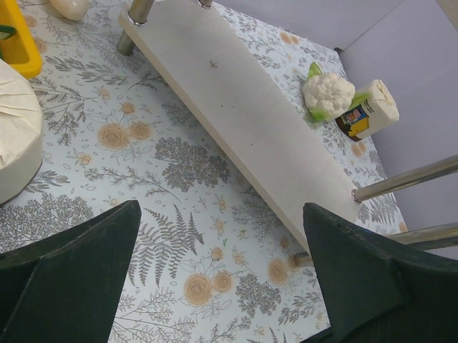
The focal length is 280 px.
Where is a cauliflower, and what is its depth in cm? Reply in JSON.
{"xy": [328, 93], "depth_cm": 63.3}
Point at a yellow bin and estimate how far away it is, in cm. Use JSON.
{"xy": [19, 50], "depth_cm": 31.1}
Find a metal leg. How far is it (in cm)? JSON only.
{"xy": [136, 11], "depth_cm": 38.1}
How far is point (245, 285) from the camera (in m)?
0.415
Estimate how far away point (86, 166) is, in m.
0.354
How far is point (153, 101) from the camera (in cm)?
44.5
